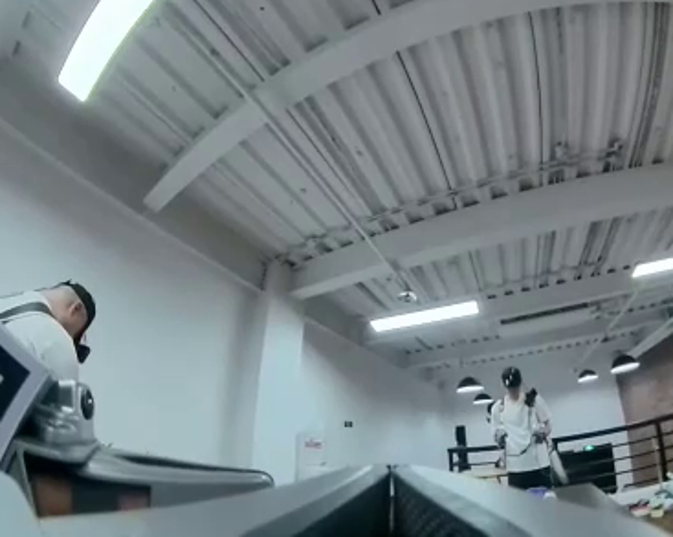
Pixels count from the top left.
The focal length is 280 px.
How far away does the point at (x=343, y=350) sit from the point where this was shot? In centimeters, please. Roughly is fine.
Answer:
401 cm.
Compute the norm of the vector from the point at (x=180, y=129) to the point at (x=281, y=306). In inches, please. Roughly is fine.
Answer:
72 in.
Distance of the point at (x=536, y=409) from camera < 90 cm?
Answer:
Nope.
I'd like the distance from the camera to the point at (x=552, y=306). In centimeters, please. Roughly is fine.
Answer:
300 cm.
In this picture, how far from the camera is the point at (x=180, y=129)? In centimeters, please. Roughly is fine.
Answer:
191 cm.
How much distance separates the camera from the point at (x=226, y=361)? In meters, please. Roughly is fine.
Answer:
2.47 m.
